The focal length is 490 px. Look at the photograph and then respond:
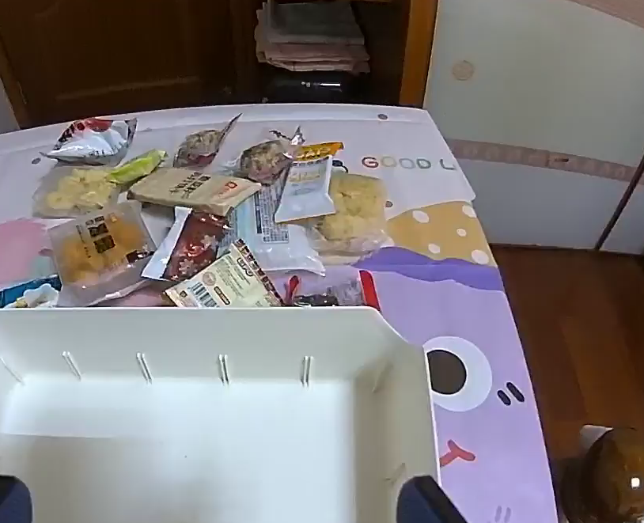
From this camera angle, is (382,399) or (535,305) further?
(535,305)

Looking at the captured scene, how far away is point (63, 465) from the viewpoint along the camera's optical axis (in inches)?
11.47

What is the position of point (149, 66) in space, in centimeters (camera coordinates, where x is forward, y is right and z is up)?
(153.2, -56.2, 70.5)

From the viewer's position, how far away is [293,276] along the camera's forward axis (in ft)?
1.337

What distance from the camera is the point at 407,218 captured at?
488mm

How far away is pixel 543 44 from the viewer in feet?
3.080

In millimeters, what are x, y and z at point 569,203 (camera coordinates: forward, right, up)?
(1309, 743, 195)

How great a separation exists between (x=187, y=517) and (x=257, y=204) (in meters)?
0.277

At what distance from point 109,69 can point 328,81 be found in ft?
2.694

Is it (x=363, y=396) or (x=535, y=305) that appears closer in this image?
(x=363, y=396)

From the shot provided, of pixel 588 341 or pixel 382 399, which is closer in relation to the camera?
pixel 382 399

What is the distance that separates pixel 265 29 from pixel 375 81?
1.111ft

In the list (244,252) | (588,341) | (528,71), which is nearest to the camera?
(244,252)

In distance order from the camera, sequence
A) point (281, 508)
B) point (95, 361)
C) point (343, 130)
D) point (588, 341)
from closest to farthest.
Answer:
point (281, 508) < point (95, 361) < point (343, 130) < point (588, 341)

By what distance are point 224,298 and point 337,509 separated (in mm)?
179

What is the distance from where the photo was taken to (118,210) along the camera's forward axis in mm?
422

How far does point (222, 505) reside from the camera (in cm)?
28.9

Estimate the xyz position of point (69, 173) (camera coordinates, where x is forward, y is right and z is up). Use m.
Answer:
(0.467, -0.265, 0.104)

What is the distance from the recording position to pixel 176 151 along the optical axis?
54.5 cm

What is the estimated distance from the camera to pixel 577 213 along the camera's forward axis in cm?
134.1

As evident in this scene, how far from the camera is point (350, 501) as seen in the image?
0.300 m

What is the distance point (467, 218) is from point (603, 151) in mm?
964

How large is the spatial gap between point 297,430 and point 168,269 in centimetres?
16.2
